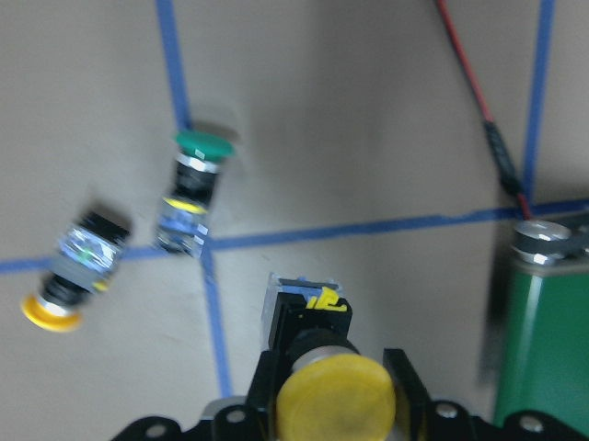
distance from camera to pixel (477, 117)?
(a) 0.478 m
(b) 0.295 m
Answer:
b
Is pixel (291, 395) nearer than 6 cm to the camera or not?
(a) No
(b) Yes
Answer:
a
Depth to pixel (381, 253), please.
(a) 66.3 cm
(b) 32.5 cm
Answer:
b
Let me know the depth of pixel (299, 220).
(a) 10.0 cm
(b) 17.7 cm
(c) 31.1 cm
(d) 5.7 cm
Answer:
c
